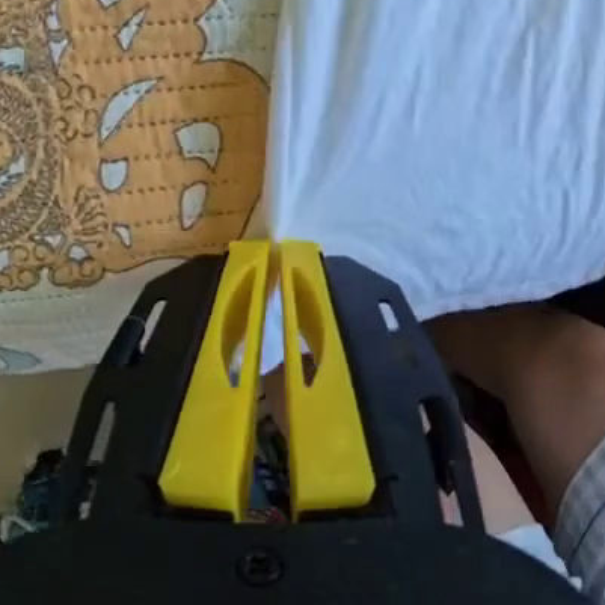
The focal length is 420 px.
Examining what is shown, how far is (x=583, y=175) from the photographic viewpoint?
24.0 cm

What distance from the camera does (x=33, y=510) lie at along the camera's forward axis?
2.862 feet

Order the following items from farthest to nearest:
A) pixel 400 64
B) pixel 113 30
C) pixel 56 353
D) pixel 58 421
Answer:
pixel 58 421, pixel 56 353, pixel 400 64, pixel 113 30

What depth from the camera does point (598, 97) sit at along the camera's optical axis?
8.26 inches

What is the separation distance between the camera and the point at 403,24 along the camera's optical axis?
15.8cm

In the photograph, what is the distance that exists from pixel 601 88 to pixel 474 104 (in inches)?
4.22

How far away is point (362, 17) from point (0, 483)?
1555mm

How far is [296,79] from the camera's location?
156 mm

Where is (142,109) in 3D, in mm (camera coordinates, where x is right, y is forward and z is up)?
(-68, 159, 81)

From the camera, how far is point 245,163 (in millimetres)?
181

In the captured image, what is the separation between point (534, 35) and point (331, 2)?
0.391 ft

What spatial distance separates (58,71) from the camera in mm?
139

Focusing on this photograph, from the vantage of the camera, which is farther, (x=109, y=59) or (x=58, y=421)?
(x=58, y=421)

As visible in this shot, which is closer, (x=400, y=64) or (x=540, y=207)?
(x=400, y=64)

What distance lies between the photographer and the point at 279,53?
0.490ft

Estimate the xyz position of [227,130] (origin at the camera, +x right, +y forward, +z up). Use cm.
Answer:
(-3.3, 17.3, 7.5)

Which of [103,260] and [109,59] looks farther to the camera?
[103,260]

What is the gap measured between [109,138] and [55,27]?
0.175 feet

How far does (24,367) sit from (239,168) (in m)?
0.173

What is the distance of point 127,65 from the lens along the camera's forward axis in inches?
5.78

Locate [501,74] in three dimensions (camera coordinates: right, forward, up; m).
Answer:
(0.106, 0.186, 0.114)

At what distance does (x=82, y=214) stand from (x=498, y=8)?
22.4 cm

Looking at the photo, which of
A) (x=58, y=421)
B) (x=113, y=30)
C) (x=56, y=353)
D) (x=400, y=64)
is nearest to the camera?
(x=113, y=30)
